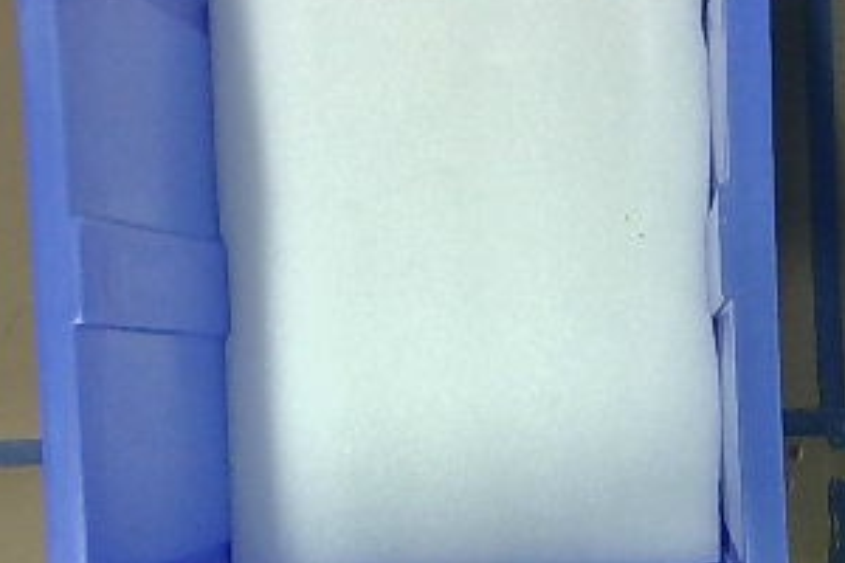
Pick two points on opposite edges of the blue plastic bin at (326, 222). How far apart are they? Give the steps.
True size ≈ 20.0 cm
Edge pixels: (36, 232), (773, 209)
Apparent size = √((773 - 36)² + (232 - 209)²) = 737 px
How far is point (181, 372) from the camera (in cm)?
42.3
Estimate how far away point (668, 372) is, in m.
0.450
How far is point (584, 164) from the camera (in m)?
0.449
